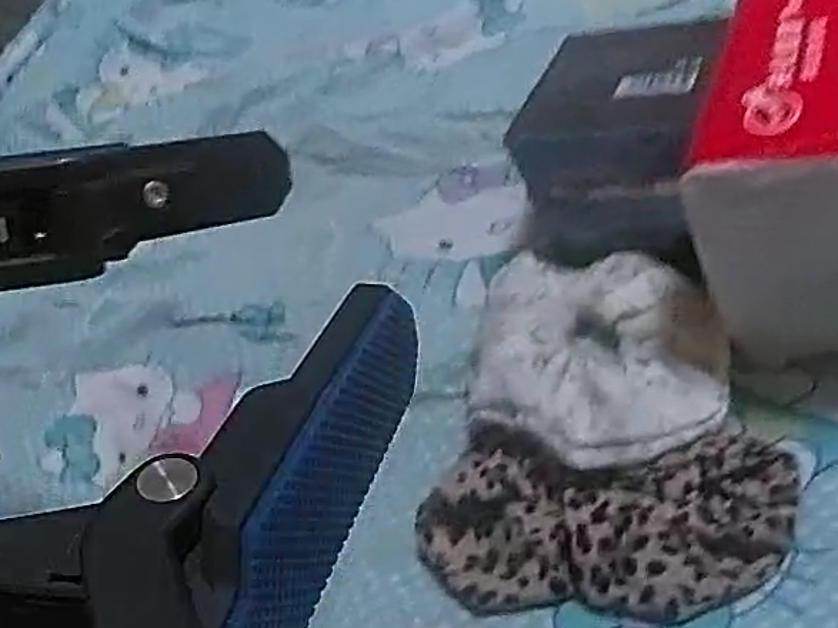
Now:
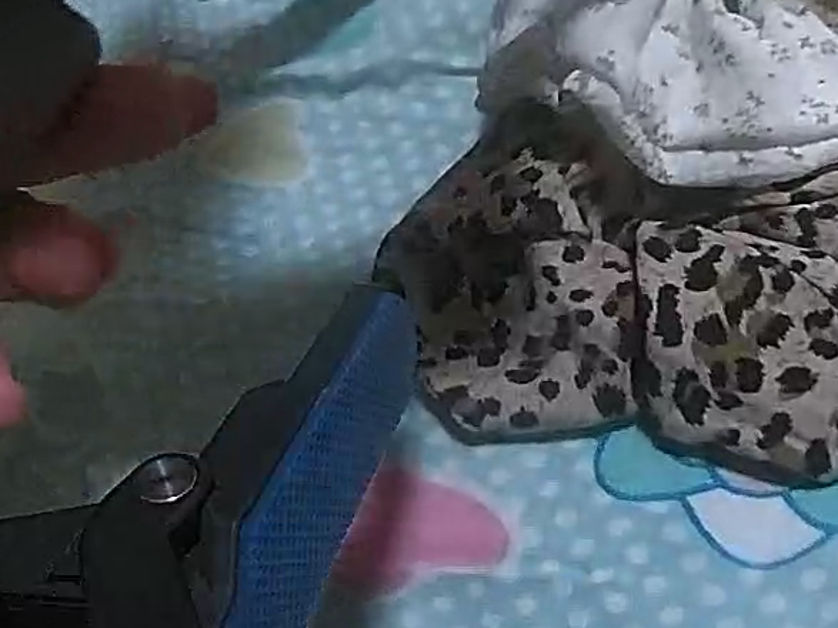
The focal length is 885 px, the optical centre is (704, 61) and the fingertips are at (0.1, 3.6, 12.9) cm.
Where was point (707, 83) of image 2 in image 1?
[594, 412]
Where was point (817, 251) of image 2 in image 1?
[663, 498]
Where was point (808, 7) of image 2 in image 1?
[655, 354]
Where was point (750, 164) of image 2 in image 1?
[622, 454]
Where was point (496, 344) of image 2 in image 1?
[491, 560]
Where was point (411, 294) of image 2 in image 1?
[438, 537]
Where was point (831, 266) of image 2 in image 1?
[670, 506]
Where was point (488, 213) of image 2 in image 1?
[479, 489]
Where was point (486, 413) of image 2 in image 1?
[489, 598]
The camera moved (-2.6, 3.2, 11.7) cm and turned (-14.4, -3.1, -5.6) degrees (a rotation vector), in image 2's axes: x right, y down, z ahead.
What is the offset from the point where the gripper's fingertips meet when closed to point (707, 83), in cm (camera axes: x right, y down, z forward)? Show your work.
Same point in image 1: (594, 412)
Lens distortion: too large to triangulate
Depth by eye ~ 14.6 cm
Right of the camera = (x - centre x) * depth / focal length = (707 - 704) * 14.6 / 885 = 0.0 cm
Down from the camera = (y - centre y) * depth / focal length = (83 - 61) * 14.6 / 885 = 0.4 cm
Offset = (right, down, depth) - fingertips = (0.0, 0.4, 14.6) - (0.1, 3.6, 12.9) = (-0.1, -3.2, 1.7) cm
Between the fingers? no
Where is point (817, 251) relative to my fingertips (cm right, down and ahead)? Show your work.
Same point in image 1: (663, 498)
Lens distortion: too large to triangulate
Depth by eye ~ 13.9 cm
Right of the camera = (x - centre x) * depth / focal length = (817 - 704) * 13.9 / 885 = 1.8 cm
Down from the camera = (y - centre y) * depth / focal length = (251 - 61) * 13.9 / 885 = 3.0 cm
Offset = (right, down, depth) - fingertips = (1.8, 3.0, 13.9) - (0.1, 3.6, 12.9) = (1.7, -0.6, 1.0) cm
Between the fingers? maybe
